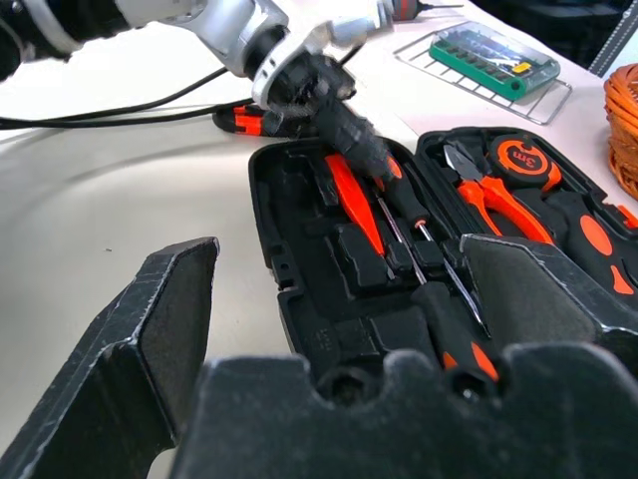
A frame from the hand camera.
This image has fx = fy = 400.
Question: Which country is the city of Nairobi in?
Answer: Kenya

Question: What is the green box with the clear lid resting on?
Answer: The green box is resting on a metal wire rack.

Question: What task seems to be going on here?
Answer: A robot arm seems to be handling tools in an open toolbox, either packing or unpacking it.

Question: How much farther from the viewer is pixel <544, 56> than pixel <167, 393>? A rough figure will do. Spell it out.
Answer: Four hundred thirty-seven millimetres

Question: How far is pixel <56, 190> from me, looking through this camera? A rough figure will do. Spell it out.
Answer: Two hundred eighty-eight millimetres

Question: Looking at this photo, would you say pixel <278, 416> is nearer to the camera than pixel <129, 175>? (yes/no)
Answer: Yes

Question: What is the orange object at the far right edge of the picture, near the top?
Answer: It is a woven orange basket.

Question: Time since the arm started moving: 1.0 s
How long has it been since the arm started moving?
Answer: 1.0 s

Question: The round orange-faced tape at <520, 158>: more than 200 millimetres from the lens or not? (yes/no)
Answer: Yes

